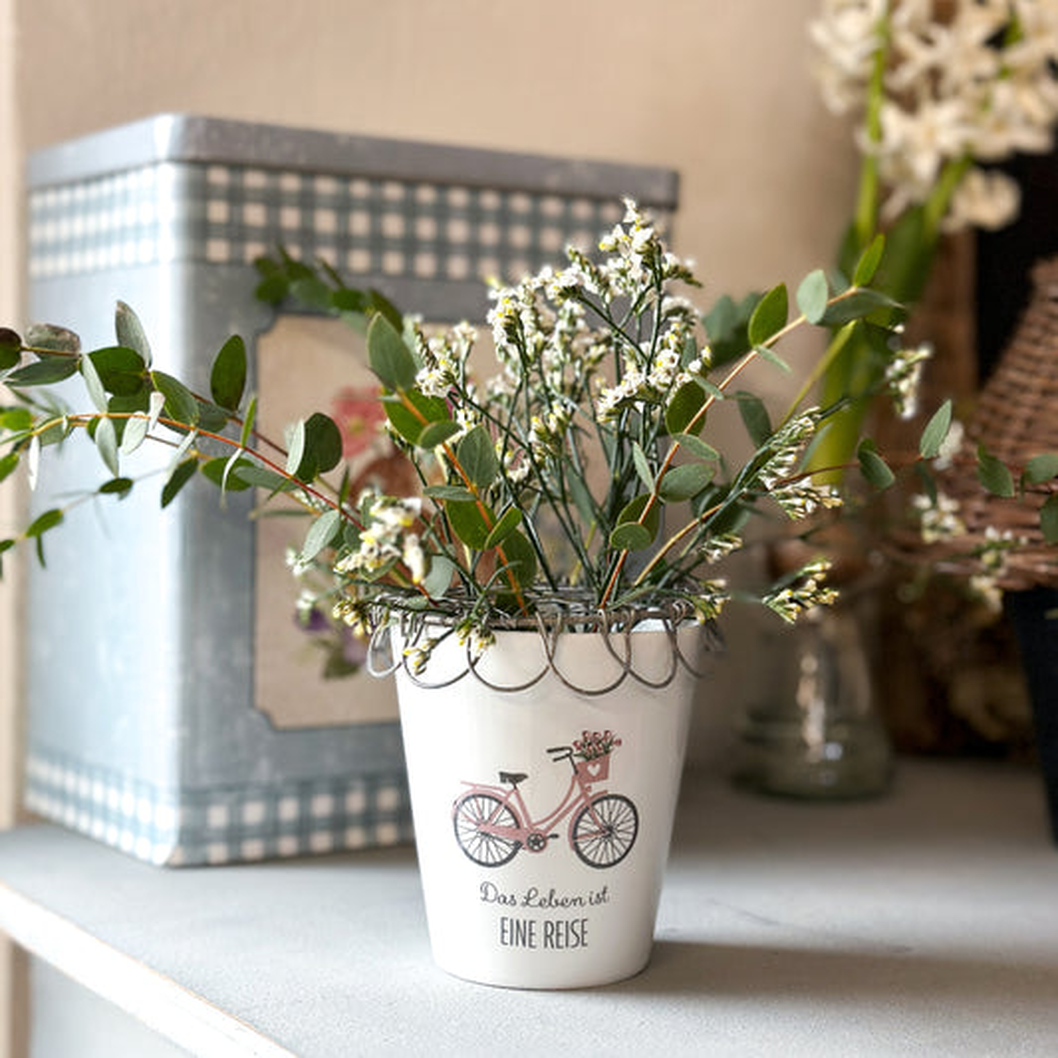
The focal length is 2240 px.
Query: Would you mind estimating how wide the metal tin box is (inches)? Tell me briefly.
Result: 6.6 inches
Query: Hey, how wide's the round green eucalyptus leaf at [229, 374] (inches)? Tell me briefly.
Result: Looks like 0.4 inches.
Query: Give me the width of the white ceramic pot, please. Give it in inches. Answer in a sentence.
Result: It measures about 3.8 inches.
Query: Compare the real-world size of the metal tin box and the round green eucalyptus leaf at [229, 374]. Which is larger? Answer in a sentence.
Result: The metal tin box is the larger one.
